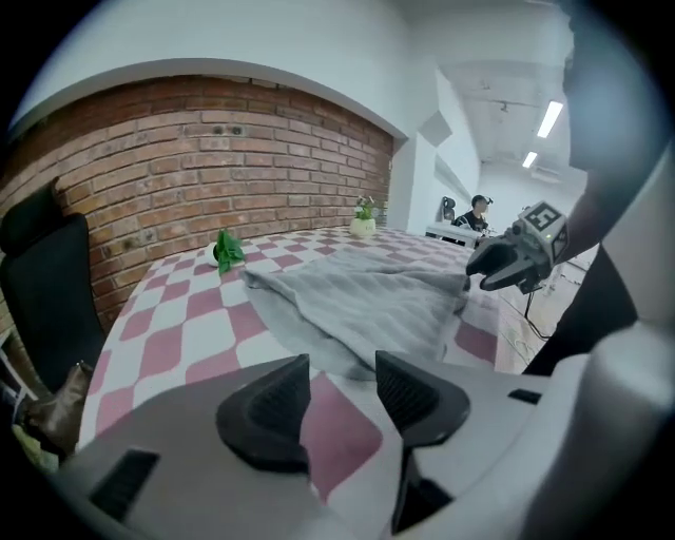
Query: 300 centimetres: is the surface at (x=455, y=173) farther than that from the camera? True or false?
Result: False
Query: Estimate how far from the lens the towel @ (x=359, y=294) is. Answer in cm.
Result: 26.1
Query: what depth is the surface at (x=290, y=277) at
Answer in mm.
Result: 261
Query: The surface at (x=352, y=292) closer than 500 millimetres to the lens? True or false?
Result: True
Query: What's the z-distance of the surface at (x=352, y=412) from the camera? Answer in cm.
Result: 11.2
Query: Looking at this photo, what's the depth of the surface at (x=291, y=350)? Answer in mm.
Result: 169
